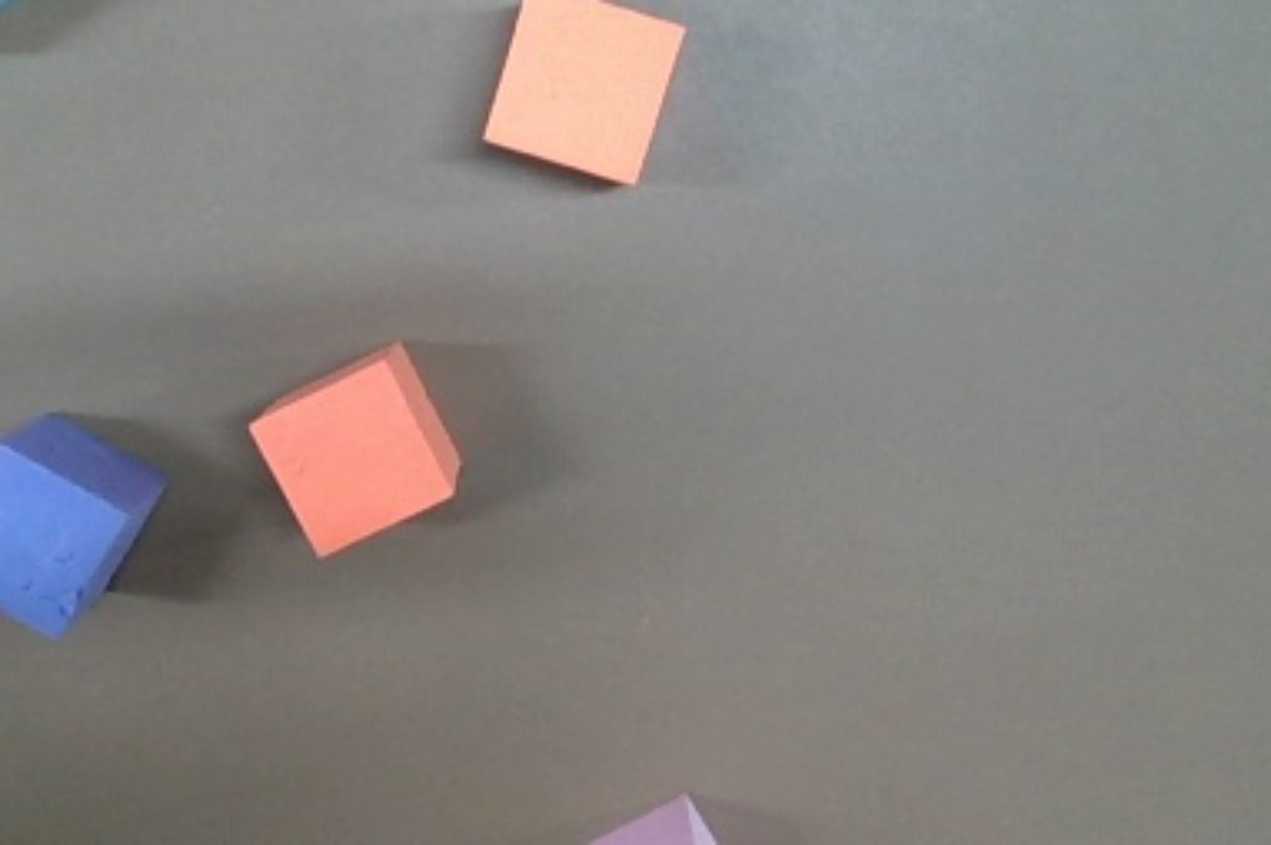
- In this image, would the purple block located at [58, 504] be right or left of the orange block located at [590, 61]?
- Left.
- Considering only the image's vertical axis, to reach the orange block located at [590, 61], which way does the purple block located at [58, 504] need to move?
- Up.
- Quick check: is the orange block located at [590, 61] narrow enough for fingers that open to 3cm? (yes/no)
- No.
